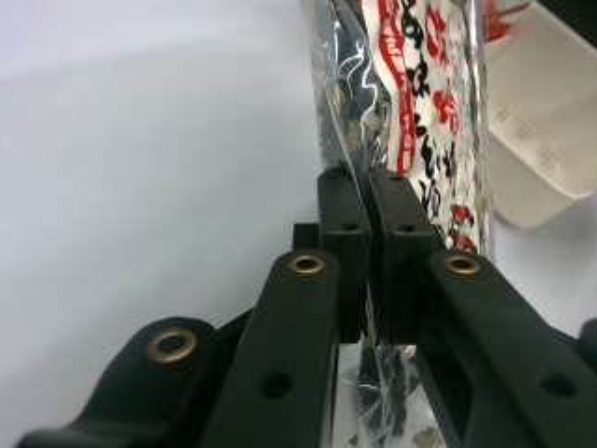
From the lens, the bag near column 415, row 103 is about 14 centimetres away.
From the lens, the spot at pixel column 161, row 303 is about 19 centimetres away.
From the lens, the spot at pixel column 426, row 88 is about 14 centimetres away.
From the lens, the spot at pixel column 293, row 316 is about 7 centimetres away.
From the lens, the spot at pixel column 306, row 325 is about 6 centimetres away.
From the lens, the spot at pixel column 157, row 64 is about 27 centimetres away.
